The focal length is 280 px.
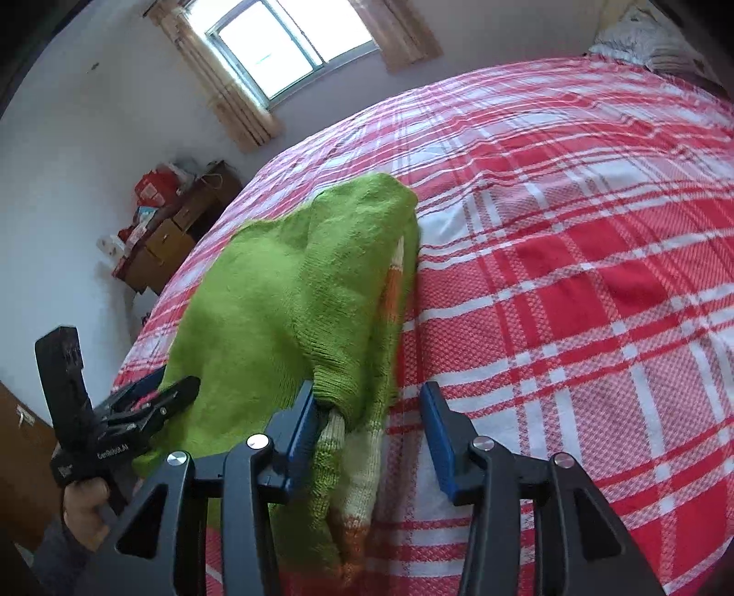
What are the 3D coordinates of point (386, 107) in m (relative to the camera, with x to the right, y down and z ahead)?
(0.054, -0.652, 0.709)

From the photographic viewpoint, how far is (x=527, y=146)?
207mm

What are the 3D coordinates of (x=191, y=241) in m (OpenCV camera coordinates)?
(-1.162, -0.482, 1.526)

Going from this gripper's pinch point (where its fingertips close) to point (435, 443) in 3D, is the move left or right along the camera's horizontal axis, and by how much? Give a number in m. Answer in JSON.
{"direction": "right", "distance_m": 0.021}

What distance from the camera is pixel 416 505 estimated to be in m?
0.093

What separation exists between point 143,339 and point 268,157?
1925mm

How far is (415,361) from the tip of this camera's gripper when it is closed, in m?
0.028

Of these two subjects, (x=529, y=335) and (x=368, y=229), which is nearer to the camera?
(x=529, y=335)

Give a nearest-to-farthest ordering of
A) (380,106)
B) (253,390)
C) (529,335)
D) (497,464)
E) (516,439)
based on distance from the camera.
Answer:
(497,464)
(516,439)
(529,335)
(253,390)
(380,106)

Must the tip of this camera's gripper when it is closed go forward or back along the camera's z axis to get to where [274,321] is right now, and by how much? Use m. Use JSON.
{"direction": "forward", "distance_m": 0.024}

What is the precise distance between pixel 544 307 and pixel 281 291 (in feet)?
0.479

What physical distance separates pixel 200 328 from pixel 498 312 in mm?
201

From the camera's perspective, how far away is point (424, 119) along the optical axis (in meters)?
0.416

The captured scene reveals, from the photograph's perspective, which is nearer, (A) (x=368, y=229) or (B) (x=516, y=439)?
(B) (x=516, y=439)

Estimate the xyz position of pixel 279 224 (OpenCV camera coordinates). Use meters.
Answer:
(-0.085, -0.086, 0.247)

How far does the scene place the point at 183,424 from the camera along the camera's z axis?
151 millimetres

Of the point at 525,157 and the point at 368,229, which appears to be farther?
the point at 525,157

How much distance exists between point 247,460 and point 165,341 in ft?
1.267

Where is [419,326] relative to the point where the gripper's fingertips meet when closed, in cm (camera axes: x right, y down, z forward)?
(2.6, -3.1, 2.2)

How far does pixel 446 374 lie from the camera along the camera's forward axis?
0.126 meters

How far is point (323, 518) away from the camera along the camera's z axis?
78 mm

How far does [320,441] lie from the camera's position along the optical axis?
9.5 cm

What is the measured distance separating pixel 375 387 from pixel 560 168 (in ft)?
0.713

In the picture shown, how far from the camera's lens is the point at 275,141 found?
1.736 metres

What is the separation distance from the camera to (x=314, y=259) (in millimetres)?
147

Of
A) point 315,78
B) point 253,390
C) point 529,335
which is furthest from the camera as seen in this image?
point 315,78

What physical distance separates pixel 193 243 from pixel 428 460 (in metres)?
1.934
